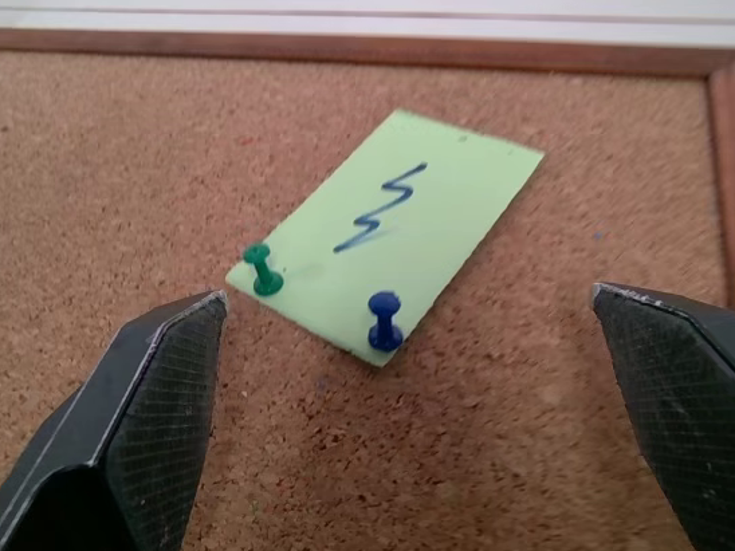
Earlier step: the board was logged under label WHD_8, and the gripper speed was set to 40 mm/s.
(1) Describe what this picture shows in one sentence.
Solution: A pale green note with a zigzag line drawn on it lies on a cork board with a green pushpin and a blue pushpin stuck in it, between two dark gripper fingers.
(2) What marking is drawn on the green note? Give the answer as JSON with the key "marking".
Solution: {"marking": "dark blue zigzag line"}
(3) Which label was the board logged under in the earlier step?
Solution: The board was logged under the label WHD_8.
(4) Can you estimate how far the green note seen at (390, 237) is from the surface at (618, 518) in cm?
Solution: 8.1
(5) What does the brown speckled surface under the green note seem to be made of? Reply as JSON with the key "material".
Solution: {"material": "cork"}
